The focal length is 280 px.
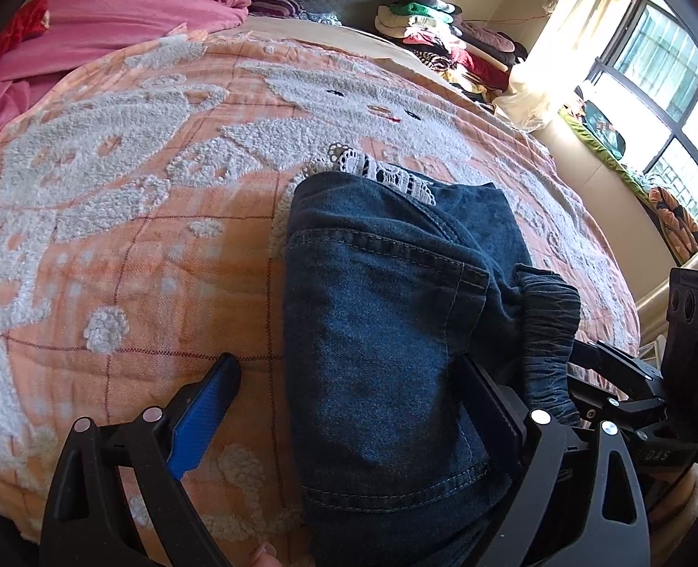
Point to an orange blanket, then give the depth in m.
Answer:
[116,247], 0.110 m

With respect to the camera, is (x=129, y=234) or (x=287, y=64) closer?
(x=129, y=234)

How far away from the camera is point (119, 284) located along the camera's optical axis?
101 millimetres

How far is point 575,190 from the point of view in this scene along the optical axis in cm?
126.8

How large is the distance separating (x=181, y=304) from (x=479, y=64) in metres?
2.032

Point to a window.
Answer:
[657, 73]

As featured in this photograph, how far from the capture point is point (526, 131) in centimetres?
128.2

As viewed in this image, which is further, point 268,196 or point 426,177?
point 426,177

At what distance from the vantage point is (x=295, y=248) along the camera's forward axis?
0.356ft

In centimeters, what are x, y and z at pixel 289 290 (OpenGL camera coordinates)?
(-2.2, -0.3, -10.3)

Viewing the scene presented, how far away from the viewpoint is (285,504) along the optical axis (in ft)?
0.286

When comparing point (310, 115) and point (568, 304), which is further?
point (310, 115)

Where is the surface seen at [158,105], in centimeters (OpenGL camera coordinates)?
(-17.9, 16.9, -18.1)

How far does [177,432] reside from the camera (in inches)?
2.40

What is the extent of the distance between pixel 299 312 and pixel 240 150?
151 mm

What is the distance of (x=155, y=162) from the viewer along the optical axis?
153 millimetres

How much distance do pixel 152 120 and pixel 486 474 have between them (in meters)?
0.323

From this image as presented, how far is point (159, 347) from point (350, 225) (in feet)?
0.306

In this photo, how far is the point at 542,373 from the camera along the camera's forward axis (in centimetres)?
9.9
